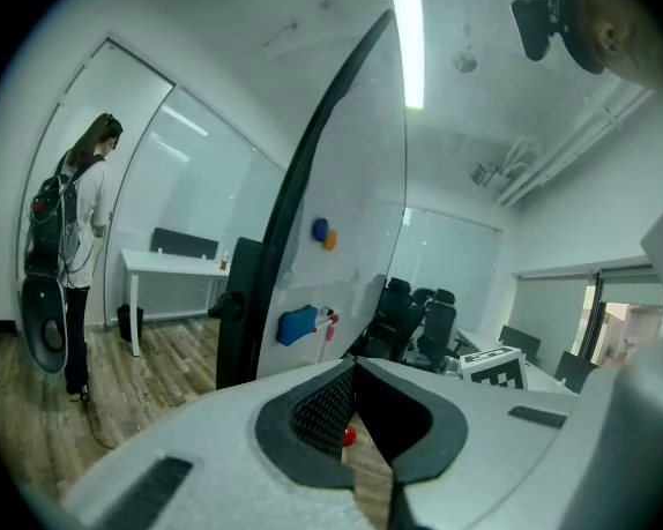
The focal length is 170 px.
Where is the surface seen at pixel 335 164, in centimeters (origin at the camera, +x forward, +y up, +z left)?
(19.7, 12.2, -0.3)

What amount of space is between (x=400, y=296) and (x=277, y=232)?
7.658 feet

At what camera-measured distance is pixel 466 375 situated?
11.0 cm

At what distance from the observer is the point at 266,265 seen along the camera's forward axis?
13.8 cm

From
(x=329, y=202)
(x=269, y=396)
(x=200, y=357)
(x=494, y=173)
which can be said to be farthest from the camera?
(x=494, y=173)

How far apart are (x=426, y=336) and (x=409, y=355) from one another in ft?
1.134

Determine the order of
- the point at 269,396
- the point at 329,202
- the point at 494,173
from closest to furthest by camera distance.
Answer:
the point at 269,396, the point at 329,202, the point at 494,173

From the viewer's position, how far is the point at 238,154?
1.926 meters

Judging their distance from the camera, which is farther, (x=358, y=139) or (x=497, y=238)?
(x=497, y=238)

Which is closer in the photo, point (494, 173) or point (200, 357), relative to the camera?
point (200, 357)

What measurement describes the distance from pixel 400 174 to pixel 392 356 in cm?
134.2

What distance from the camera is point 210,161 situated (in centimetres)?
166.6

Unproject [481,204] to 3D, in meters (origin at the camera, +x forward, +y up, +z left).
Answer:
(2.098, 0.965, -2.288)

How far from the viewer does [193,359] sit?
1372 millimetres

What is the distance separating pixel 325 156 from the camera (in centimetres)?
17.4

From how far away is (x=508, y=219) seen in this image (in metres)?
1.904

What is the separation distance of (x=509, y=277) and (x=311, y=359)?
306.1 cm

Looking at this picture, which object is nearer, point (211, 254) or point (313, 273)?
point (313, 273)

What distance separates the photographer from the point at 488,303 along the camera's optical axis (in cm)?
194.0

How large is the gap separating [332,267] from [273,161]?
278.1 cm

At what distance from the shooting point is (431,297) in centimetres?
134.7

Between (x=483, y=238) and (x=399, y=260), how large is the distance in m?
1.356

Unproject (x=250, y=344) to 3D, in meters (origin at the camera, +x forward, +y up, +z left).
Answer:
(0.140, -0.069, 0.073)
